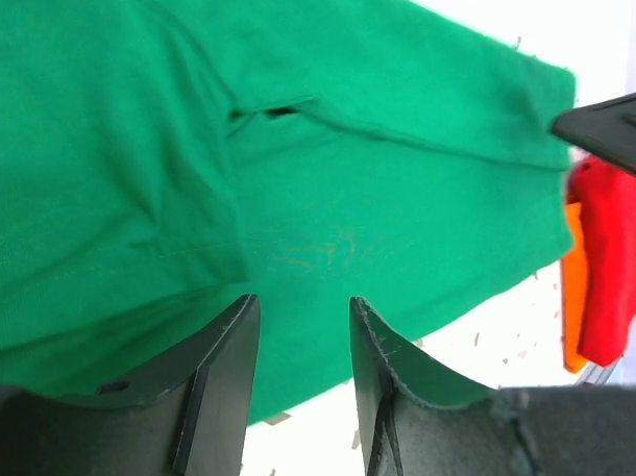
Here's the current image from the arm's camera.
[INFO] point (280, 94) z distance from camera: 18.2 cm
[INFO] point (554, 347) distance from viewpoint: 47.2 cm
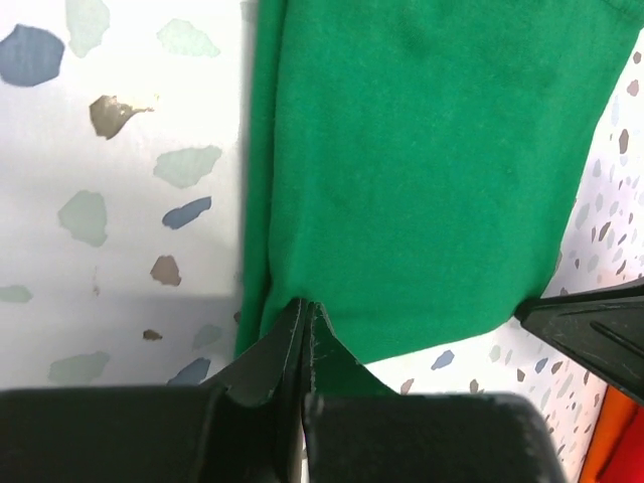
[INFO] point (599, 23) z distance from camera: 19.5 cm
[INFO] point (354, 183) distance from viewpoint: 14.7 cm
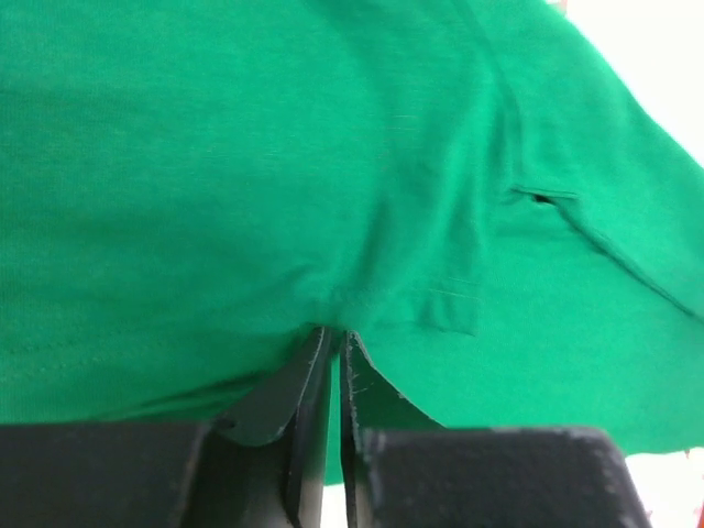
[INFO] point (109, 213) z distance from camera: 12.1 cm
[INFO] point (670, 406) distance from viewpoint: 32.6 cm
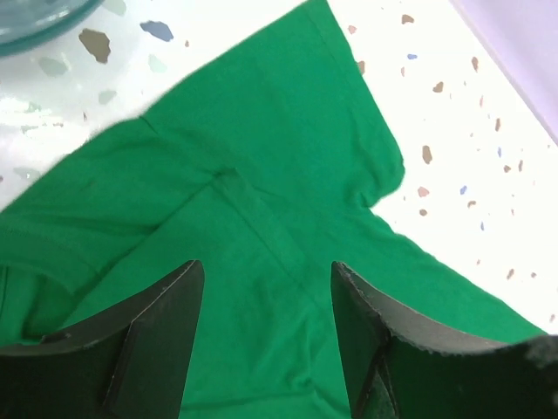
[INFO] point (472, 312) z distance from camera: 39.1 cm
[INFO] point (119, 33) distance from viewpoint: 20.4 cm
